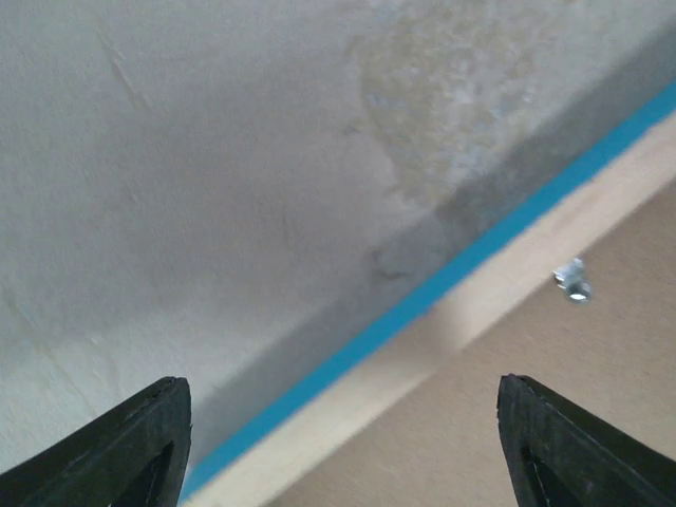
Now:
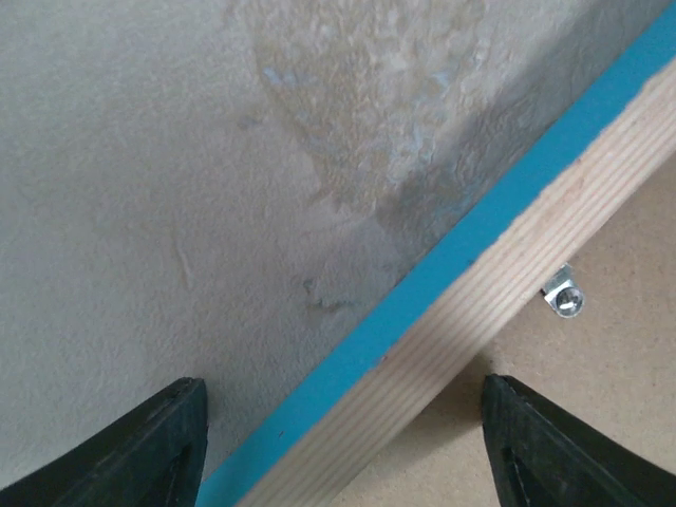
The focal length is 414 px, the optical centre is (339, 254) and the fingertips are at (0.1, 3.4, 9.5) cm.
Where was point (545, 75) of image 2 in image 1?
[577, 117]
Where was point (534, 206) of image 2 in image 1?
[556, 211]
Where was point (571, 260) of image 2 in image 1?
[584, 259]
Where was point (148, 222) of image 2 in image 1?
[268, 193]
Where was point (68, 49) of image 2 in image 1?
[236, 69]
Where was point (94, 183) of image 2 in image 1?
[235, 161]
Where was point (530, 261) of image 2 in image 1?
[549, 251]
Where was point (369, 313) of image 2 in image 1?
[420, 284]
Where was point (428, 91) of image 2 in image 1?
[484, 121]
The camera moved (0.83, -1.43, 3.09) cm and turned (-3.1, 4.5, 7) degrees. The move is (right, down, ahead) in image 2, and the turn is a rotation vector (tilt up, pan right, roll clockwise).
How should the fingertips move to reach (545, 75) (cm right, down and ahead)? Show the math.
Same point in image 1: (577, 117)
Lens distortion: small
Without the rotation = (577, 117) rotated by (3.1, -4.5, -7) degrees = (521, 72)
Parallax in x = 521 - 545 = -24 px
Pixels from centre = 521 - 339 = 182 px
Depth = (focal length * move right - pixels from centre * move ahead) / parallax = (414 * 0.83 - 182 * 3.09) / (-24) = (343.62 - 562.38) / (-24) = -218.76 / (-24) = 9.1 cm
Right of the camera = (x - centre x) * depth / focal length = (545 - 339) * 9.1 / 414 = 4.5 cm
Down from the camera = (y - centre y) * depth / focal length = (75 - 254) * 9.1 / 414 = -3.9 cm
From the fingertips = (right, down, depth) - fingertips = (4.5, -3.9, 9.1) - (0.1, 3.4, 9.5) = (4.4, -7.3, -0.4) cm
Between the fingers? no
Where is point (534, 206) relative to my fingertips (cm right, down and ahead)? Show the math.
Same point in image 1: (556, 211)
Lens distortion: small
Without the rotation = (556, 211) rotated by (3.1, -4.5, -7) degrees = (510, 167)
Parallax in y = 167 - 206 = -39 px
Pixels from centre = 167 - 254 = -87 px
Depth = (focal length * move down - pixels from centre * move ahead) / parallax = (414 * (-1.43) - (-87) * 3.09) / (-39) = (-592.02 - (-268.83)) / (-39) = -323.19 / (-39) = 8.3 cm
Right of the camera = (x - centre x) * depth / focal length = (534 - 339) * 8.3 / 414 = 3.9 cm
Down from the camera = (y - centre y) * depth / focal length = (206 - 254) * 8.3 / 414 = -1.0 cm
From the fingertips = (right, down, depth) - fingertips = (3.9, -1.0, 8.3) - (0.1, 3.4, 9.5) = (3.8, -4.4, -1.2) cm
Between the fingers? no
